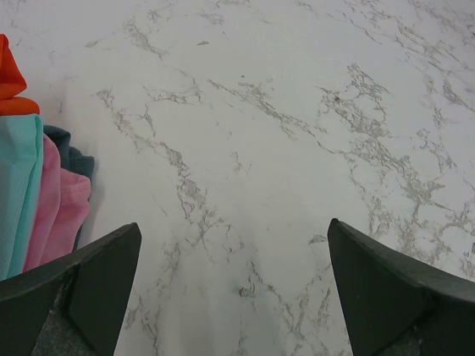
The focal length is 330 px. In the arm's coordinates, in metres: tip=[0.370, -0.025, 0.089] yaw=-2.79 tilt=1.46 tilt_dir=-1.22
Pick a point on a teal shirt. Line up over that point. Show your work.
Teal shirt: pixel (16, 155)
Where the gripper would land: (233, 283)
Gap right in the picture ≈ -0.117 m
Gap up in the picture ≈ 0.046 m
Picture right, in the arm's axes = (cos(yaw), sin(yaw)) = (cos(-2.79), sin(-2.79)) = (-0.939, -0.344)
Picture up, in the arm's axes = (-sin(yaw), cos(yaw)) = (0.344, -0.939)
Move = gap right * picture right + gap up * picture up = -0.117 * (-0.939, -0.344) + 0.046 * (0.344, -0.939) = (0.126, -0.003) m
Target = tip + move = (0.370, -0.025) + (0.126, -0.003) = (0.496, -0.028) m
Length of the move = sqrt(0.126^2 + (-0.003)^2) = 0.126 m
Lined up before the move (within 0.02 m)? 0.126 >= 0.02, so no
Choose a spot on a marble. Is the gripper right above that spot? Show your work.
Marble: pixel (245, 116)
Where the gripper would land: (233, 283)
Gap right in the picture ≈ 0.011 m
Gap up in the picture ≈ 0.143 m
Picture right, in the arm's axes = (cos(yaw), sin(yaw)) = (cos(-2.79), sin(-2.79)) = (-0.939, -0.344)
Picture up, in the arm's axes = (-sin(yaw), cos(yaw)) = (0.344, -0.939)
Move = gap right * picture right + gap up * picture up = 0.011 * (-0.939, -0.344) + 0.143 * (0.344, -0.939) = (0.039, -0.138) m
Target = tip + move = (0.370, -0.025) + (0.039, -0.138) = (0.409, -0.163) m
Length of the move = sqrt(0.039^2 + (-0.138)^2) = 0.143 m
Lined up (within 0.02 m)? 0.143 >= 0.02, so no
